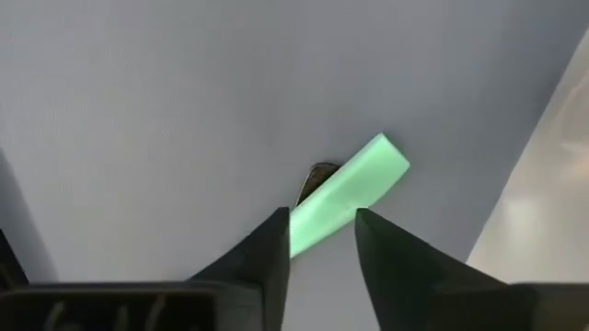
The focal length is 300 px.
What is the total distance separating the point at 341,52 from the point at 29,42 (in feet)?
0.369

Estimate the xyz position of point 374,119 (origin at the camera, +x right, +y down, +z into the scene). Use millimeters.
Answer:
(30, -20, 118)

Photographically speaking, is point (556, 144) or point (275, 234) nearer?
point (275, 234)

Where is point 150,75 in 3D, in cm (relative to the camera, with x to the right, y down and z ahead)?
(-5.5, -3.5, 11.1)

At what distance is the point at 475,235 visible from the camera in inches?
5.76

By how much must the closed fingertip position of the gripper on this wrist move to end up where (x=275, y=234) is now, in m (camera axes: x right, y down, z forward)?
(-0.016, -0.001, -0.028)

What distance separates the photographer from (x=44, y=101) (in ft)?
0.387

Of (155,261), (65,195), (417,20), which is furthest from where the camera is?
(155,261)

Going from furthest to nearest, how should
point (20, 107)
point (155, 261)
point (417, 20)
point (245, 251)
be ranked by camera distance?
point (155, 261) → point (20, 107) → point (417, 20) → point (245, 251)

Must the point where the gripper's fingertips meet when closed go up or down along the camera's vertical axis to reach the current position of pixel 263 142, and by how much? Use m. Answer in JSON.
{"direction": "up", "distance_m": 0.030}

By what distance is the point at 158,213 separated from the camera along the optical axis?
147 millimetres

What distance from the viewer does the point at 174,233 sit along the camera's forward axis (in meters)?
0.153

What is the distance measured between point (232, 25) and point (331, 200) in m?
0.076

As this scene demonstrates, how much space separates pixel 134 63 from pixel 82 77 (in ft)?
0.074

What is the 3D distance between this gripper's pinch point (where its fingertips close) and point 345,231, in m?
0.041

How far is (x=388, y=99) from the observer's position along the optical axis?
113mm

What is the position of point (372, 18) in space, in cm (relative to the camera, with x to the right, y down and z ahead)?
(2.5, -5.0, 9.9)

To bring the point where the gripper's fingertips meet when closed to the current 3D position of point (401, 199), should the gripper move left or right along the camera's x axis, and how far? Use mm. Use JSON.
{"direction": "right", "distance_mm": 38}

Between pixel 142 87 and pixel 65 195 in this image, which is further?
pixel 65 195

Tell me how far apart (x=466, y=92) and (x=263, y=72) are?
0.076 metres

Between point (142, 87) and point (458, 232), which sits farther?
point (458, 232)

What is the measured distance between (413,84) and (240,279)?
0.300 ft

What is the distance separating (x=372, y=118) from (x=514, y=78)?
52mm

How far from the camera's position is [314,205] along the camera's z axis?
0.125 meters

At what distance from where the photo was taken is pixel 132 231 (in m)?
0.153

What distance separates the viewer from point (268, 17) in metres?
0.100

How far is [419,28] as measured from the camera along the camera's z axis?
100 millimetres
